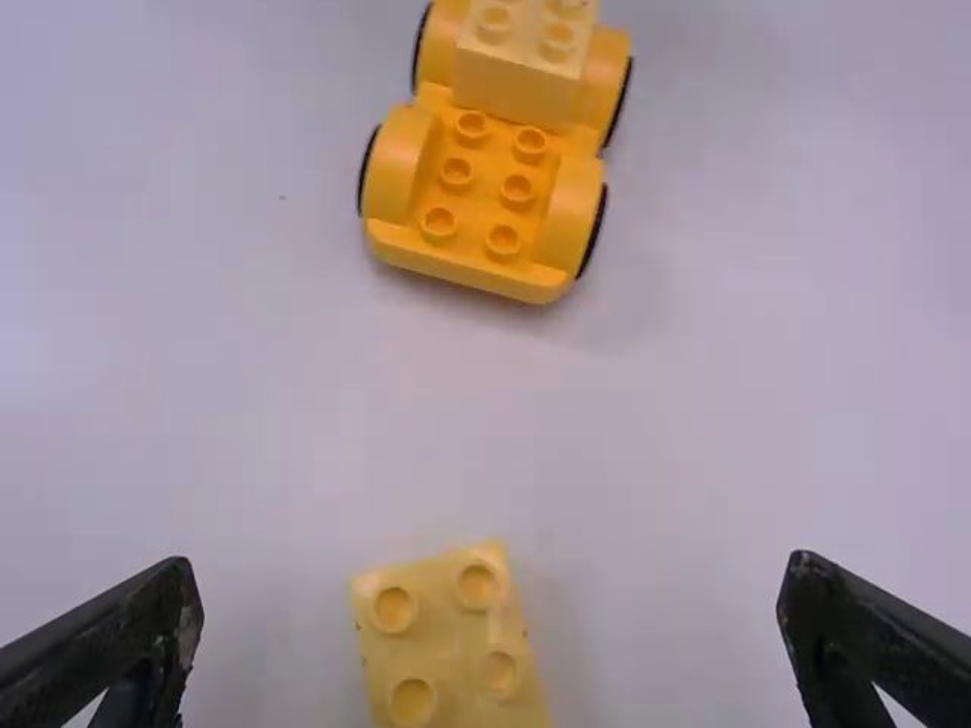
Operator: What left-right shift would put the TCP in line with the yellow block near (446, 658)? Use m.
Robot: 0.008 m to the left
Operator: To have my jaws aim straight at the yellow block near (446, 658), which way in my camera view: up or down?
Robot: down
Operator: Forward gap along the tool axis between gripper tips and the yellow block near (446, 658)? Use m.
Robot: approximately 0.008 m
